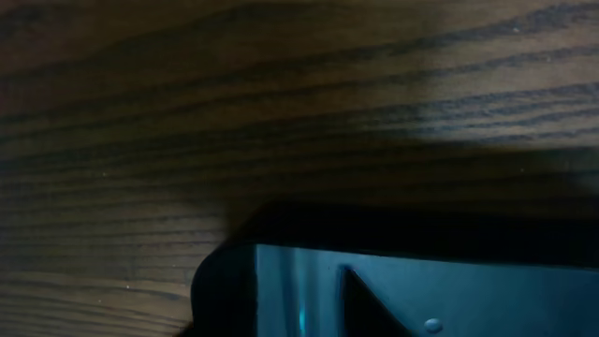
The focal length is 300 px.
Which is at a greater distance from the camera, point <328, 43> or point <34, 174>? point <34, 174>
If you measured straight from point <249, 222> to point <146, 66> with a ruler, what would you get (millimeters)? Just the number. 73
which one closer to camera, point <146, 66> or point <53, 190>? point <146, 66>
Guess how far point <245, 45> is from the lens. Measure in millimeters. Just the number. 110
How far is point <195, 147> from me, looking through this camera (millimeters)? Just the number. 124
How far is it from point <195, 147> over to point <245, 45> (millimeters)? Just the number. 45
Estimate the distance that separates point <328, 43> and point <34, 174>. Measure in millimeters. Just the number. 140
